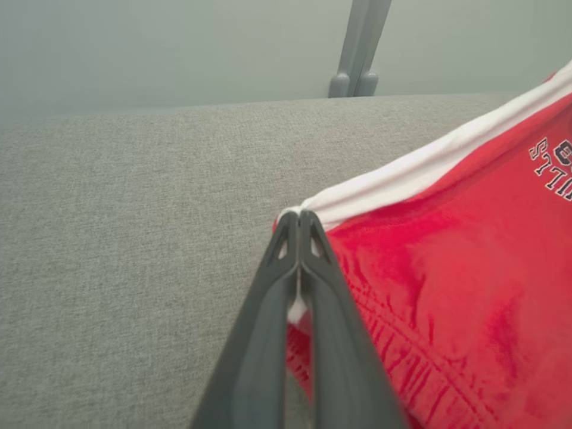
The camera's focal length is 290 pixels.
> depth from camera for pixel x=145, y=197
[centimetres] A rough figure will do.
19 cm
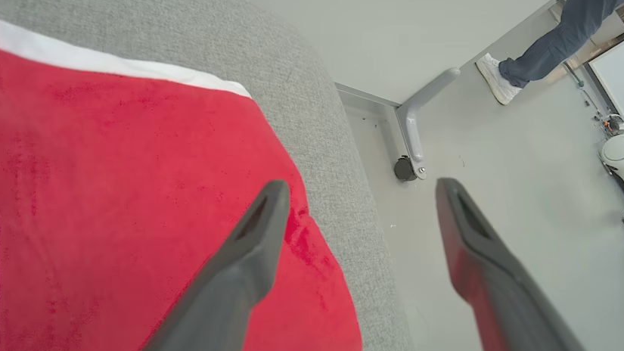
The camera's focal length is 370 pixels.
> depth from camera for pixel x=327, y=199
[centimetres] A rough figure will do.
25 cm
